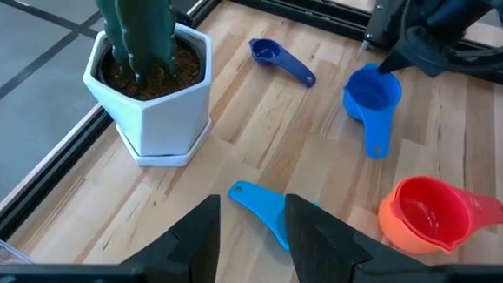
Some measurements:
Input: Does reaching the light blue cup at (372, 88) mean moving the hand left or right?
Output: right
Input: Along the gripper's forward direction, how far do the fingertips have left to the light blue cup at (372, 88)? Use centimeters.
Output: 35
